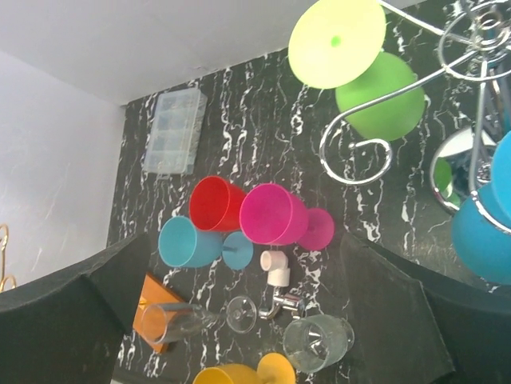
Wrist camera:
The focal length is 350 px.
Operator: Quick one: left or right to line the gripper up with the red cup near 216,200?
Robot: left
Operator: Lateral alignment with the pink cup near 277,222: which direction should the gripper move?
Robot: right
